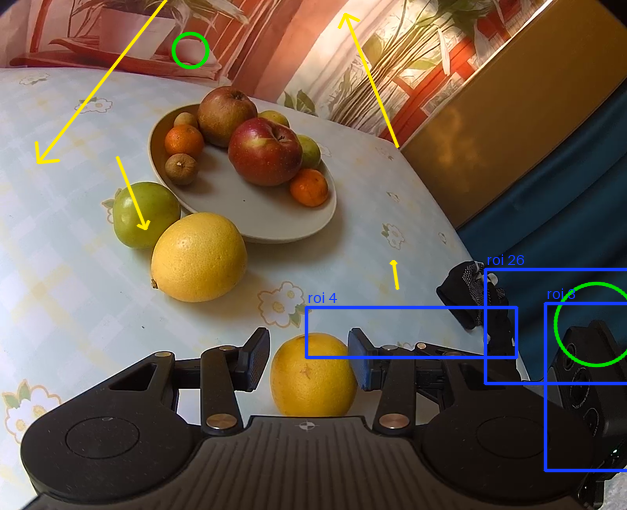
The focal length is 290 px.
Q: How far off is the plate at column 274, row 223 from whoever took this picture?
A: 26.4 cm
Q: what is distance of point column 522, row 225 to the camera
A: 63.8 cm
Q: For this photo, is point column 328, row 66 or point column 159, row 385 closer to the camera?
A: point column 159, row 385
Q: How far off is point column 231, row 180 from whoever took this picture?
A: 26.7 cm
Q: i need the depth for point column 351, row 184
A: 38.8 cm
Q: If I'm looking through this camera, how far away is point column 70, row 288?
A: 14.4 cm
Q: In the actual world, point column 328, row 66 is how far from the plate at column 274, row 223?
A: 43.3 cm
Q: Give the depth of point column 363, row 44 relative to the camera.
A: 45.7 cm
